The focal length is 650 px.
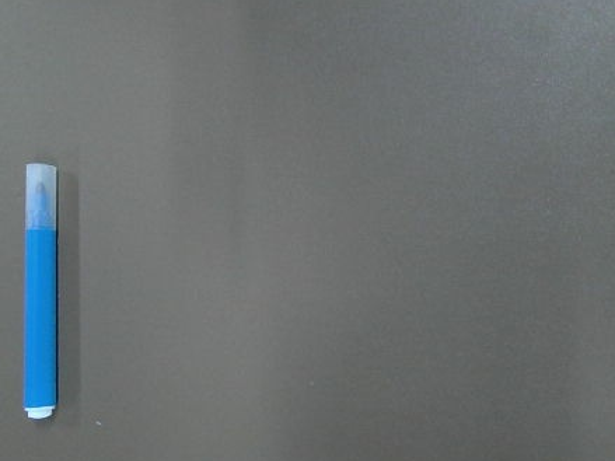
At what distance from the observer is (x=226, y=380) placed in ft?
1.044

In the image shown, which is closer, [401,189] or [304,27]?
[401,189]

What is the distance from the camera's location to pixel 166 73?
1.139ft

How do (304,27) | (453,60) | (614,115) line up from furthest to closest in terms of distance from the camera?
(304,27) > (453,60) > (614,115)

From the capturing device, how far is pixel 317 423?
304 mm

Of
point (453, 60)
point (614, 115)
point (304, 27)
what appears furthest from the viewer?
point (304, 27)

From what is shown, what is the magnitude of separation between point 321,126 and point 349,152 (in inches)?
0.77

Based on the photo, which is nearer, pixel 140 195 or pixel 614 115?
pixel 614 115

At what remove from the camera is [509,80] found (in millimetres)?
299

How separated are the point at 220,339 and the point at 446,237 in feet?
0.398

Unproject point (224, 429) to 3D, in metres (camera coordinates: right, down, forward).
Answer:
(-0.041, 0.098, 0.315)

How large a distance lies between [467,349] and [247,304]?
0.108 meters

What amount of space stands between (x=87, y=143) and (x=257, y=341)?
0.144 metres

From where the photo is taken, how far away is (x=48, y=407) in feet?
1.089

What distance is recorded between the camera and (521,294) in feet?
0.939

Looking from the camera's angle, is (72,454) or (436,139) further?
(72,454)

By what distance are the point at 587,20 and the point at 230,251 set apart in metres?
0.198

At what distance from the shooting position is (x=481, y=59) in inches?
11.95

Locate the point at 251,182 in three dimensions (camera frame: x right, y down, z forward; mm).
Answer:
(-28, -24, 327)

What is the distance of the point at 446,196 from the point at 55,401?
225 millimetres

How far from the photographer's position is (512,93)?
298mm

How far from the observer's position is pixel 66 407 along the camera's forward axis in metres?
0.340

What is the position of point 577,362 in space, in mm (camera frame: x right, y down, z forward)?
(117, 57, 277)
